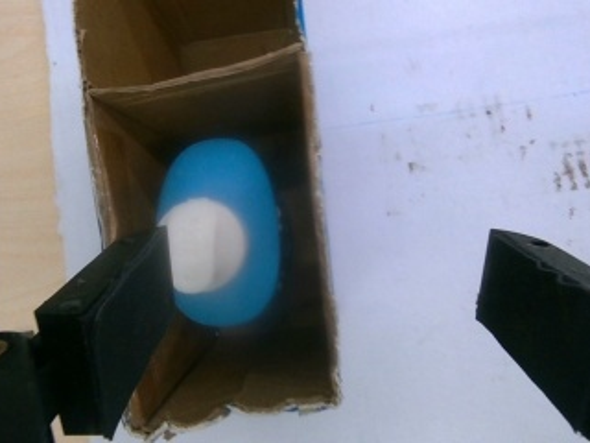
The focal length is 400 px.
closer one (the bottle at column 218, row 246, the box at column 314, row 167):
the bottle
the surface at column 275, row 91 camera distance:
8 inches
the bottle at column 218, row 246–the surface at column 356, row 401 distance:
10 inches
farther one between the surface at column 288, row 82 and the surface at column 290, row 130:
the surface at column 290, row 130
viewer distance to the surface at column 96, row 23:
7 inches
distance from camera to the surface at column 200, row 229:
5 inches
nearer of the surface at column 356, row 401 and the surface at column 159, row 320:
the surface at column 159, row 320
